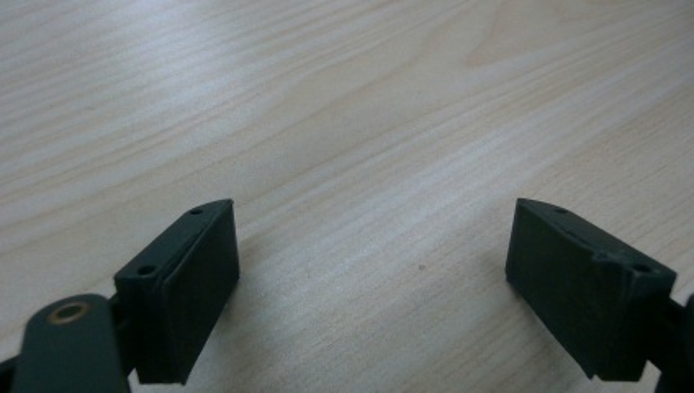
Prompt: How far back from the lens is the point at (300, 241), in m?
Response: 0.110 m.

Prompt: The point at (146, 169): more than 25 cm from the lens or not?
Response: No.

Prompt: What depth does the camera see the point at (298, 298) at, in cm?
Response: 10.2 cm.

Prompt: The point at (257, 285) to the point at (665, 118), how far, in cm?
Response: 16.6 cm.

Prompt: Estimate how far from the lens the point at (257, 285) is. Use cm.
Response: 10.3 cm.

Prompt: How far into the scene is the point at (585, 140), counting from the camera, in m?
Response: 0.133 m.

